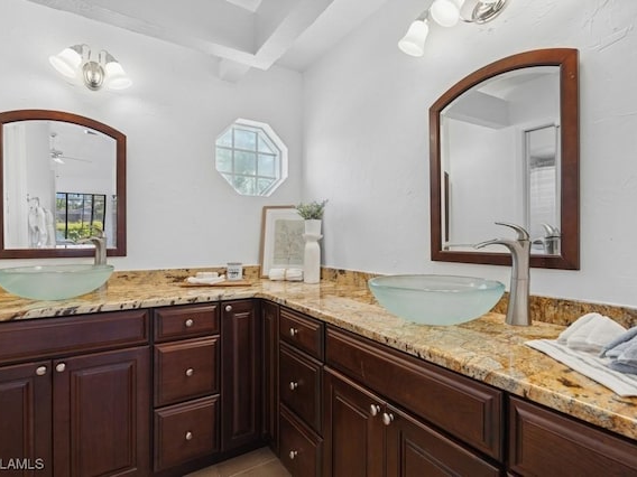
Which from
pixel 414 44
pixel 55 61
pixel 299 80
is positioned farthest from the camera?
pixel 299 80

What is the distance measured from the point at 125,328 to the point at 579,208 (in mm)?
1898

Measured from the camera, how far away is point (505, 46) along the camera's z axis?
1355mm

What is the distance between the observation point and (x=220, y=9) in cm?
190

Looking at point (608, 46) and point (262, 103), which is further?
point (262, 103)

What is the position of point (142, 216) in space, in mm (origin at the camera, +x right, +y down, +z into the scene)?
(-1101, -137, 2164)

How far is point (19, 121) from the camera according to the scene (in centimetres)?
185

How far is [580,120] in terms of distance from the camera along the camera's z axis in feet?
3.73

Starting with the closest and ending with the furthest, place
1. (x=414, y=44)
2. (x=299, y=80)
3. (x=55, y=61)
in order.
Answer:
(x=414, y=44), (x=55, y=61), (x=299, y=80)

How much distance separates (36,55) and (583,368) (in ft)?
8.95

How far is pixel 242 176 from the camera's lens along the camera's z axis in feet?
8.35

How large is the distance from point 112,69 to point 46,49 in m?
0.34

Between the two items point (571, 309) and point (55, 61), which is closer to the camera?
point (571, 309)

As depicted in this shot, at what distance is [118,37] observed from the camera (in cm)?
209

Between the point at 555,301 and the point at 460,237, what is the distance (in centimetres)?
46

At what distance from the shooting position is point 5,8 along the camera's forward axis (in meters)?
1.82

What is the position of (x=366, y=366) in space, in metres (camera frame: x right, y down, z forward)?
(0.17, 0.44, 1.17)

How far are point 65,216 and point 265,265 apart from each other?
1.22 meters

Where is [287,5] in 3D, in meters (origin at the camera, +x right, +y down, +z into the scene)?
(-0.15, -1.15, 1.68)

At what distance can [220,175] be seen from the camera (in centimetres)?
242

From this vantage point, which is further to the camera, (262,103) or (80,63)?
(262,103)

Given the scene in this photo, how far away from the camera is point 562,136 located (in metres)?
1.17

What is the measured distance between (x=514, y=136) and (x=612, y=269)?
60 centimetres
